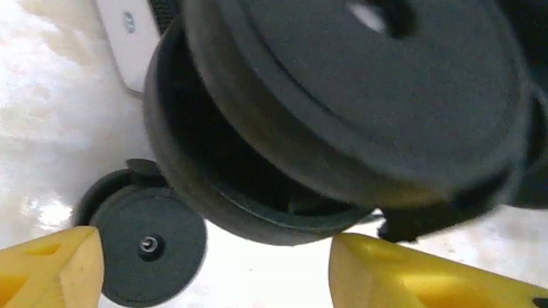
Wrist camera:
Query: If I'm looking through this camera, how far away is the smaller caster at (146, 250)? Use a full sentence.
Result: Looking through the camera, the smaller caster at (146, 250) is about 0.201m away.
Query: hand lined up w/ the smaller caster at (146, 250) to within 0.04m?
Result: nope
